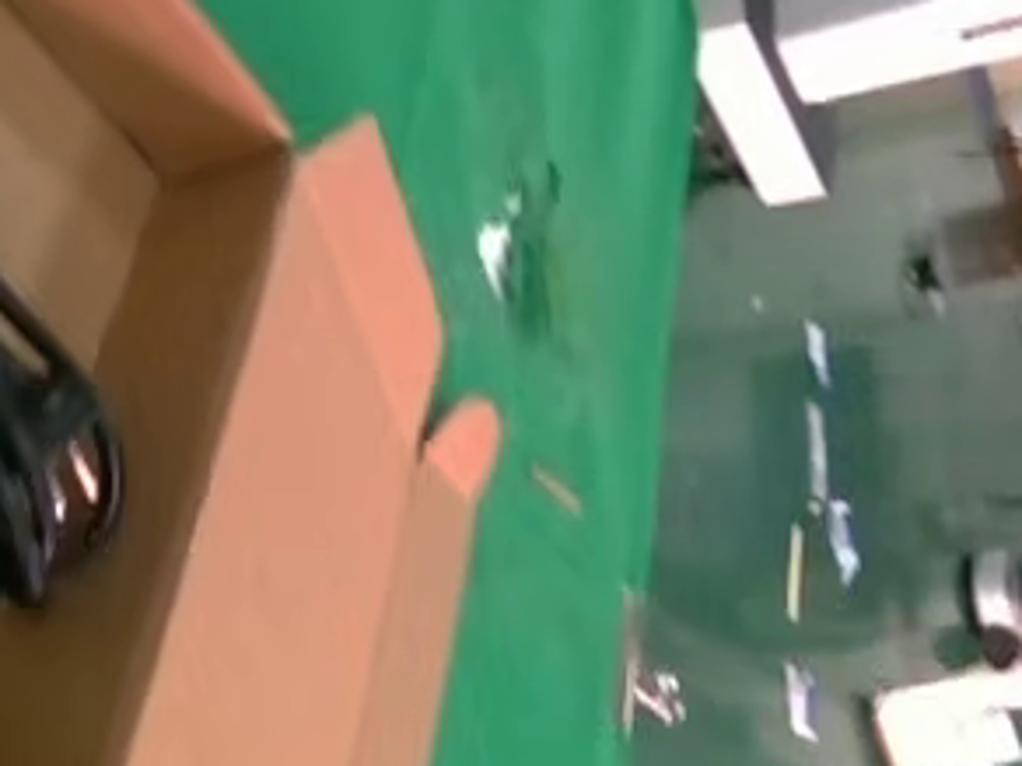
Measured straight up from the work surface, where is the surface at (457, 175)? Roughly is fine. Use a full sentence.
Relative to the work surface, the height of the surface at (457, 175) is 0 cm.
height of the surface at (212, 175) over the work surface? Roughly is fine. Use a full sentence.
The surface at (212, 175) is 2 cm above the work surface.
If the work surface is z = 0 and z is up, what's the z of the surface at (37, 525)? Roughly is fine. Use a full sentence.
Relative to the work surface, the height of the surface at (37, 525) is 4 cm.
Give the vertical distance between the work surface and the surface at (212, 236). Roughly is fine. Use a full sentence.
Measured up from the work surface, the surface at (212, 236) is at 3 cm.
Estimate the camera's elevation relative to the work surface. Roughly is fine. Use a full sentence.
The lens's height over the work surface is 29 cm.
